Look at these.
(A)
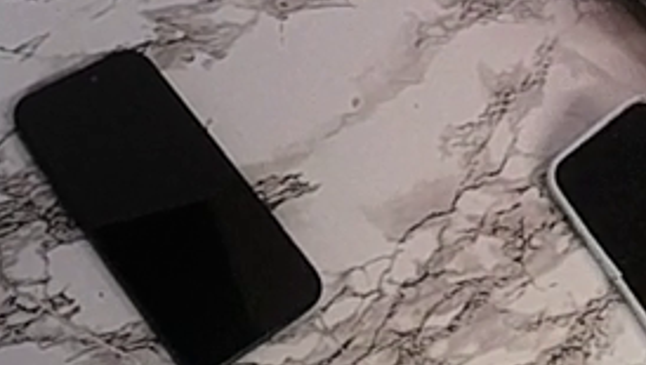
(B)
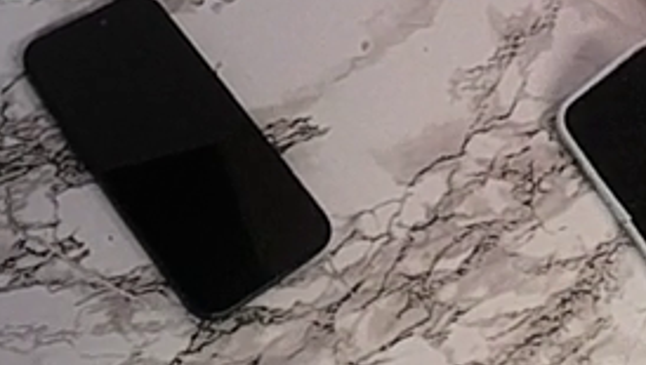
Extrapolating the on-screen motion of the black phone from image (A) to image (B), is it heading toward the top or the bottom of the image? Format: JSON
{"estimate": "the top"}
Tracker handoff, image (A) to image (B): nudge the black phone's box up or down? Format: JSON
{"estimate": "up"}
